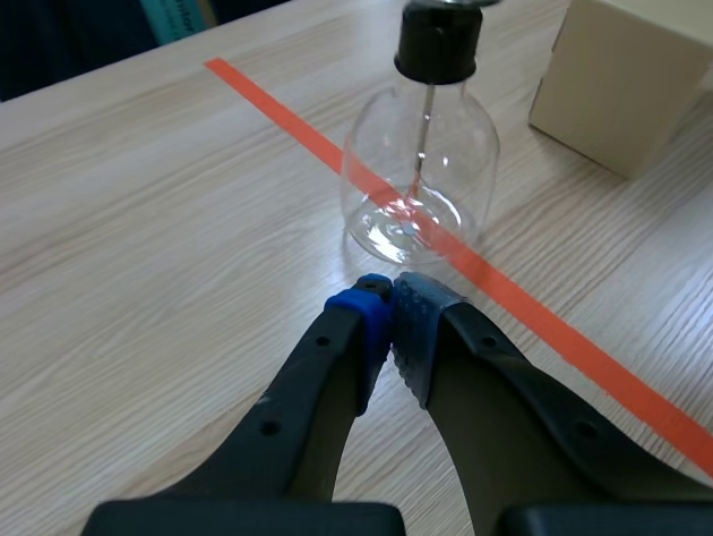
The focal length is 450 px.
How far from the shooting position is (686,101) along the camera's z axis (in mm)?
281

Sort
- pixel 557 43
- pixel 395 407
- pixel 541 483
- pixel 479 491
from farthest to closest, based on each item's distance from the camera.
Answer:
pixel 557 43, pixel 395 407, pixel 479 491, pixel 541 483

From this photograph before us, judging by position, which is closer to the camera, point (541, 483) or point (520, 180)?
point (541, 483)

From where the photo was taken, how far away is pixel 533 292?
27.5cm

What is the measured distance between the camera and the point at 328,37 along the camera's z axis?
0.48m

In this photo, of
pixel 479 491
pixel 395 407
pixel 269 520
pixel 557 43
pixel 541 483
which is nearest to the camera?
pixel 269 520

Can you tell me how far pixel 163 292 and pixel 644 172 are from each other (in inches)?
14.20

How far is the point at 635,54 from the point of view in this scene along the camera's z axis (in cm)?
28.9

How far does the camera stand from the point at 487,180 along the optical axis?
253mm

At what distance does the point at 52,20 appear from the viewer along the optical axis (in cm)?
45.5

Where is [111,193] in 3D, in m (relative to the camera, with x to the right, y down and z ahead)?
(-0.186, -0.057, 0.337)

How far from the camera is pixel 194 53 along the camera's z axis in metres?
0.46

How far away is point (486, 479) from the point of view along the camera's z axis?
0.08 metres

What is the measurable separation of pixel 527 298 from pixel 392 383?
0.10 meters

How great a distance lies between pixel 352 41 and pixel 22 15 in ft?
1.10

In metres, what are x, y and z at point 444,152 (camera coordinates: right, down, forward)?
(0.047, -0.061, 0.237)

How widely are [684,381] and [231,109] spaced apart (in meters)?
0.39

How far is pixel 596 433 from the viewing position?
64 mm

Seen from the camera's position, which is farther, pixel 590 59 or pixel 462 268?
pixel 590 59

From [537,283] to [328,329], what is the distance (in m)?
0.22

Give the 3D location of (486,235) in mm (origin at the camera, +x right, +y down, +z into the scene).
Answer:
(89, -22, 305)

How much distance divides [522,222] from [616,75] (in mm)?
118

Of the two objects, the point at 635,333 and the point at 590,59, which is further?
the point at 590,59
